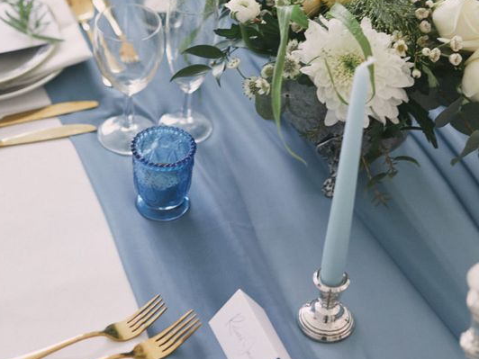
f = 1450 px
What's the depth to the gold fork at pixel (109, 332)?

It's about 142.7 cm away.

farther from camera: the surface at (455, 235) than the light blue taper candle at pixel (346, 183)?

Yes

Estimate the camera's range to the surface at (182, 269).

Its depth is about 151.3 cm.

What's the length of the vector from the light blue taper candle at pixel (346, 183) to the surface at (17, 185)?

That's roughly 45.7 cm.

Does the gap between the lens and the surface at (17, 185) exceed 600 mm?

Yes

